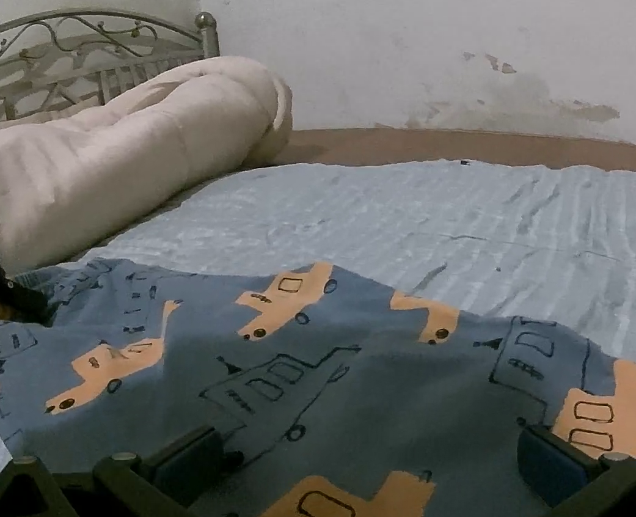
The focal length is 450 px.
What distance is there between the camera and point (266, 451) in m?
0.149

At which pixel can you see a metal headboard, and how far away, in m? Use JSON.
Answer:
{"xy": [40, 58], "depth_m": 1.256}

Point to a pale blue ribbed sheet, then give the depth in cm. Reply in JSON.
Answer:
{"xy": [548, 241], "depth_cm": 33.8}

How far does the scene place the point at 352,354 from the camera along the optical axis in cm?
20.5

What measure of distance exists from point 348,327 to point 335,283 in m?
0.056

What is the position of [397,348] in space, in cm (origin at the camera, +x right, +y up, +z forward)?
(3.5, -4.0, 19.9)

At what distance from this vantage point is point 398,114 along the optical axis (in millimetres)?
1516

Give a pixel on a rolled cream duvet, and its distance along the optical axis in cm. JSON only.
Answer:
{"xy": [96, 173], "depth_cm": 53.3}

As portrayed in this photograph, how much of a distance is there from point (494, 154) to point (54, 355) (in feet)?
3.091

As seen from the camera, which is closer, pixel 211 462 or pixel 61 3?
pixel 211 462

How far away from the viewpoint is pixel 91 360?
8.67 inches

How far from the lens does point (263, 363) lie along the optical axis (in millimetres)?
207

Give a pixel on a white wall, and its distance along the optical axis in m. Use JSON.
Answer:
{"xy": [487, 10], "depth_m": 1.197}

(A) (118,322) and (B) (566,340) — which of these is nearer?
(B) (566,340)

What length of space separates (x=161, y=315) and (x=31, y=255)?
30.3 centimetres

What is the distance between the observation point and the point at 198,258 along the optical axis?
1.378 feet

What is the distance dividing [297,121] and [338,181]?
4.098ft

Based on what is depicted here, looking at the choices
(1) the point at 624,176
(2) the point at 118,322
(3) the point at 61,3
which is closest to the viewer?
(2) the point at 118,322

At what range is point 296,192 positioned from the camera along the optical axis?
0.580 meters

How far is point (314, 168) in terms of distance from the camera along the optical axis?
714 mm

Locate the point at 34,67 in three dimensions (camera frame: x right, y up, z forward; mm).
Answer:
(-983, 681, 1247)
